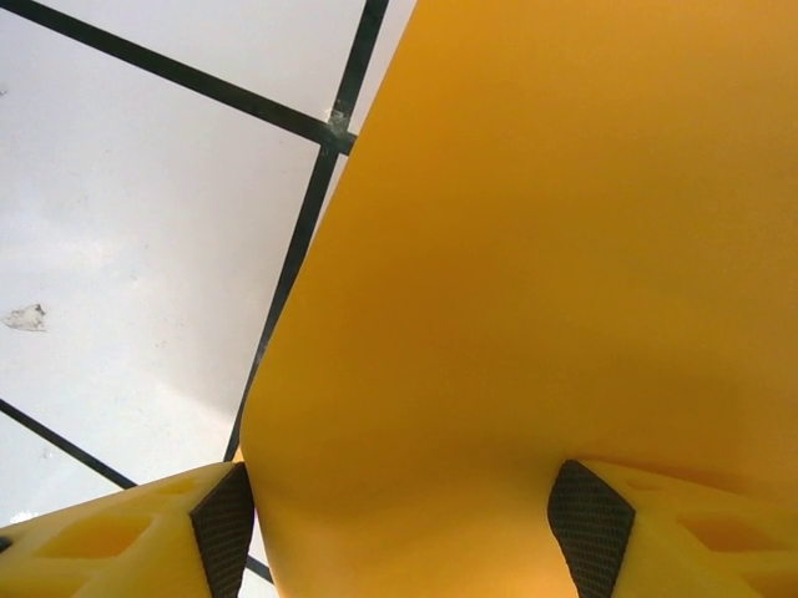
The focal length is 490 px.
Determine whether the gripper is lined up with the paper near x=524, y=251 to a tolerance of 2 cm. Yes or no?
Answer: No.
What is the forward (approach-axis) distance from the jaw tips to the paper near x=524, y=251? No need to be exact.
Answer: 0.01 m.
